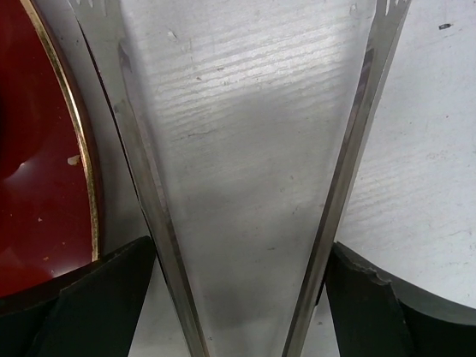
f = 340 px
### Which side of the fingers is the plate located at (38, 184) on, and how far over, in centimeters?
8 centimeters left.

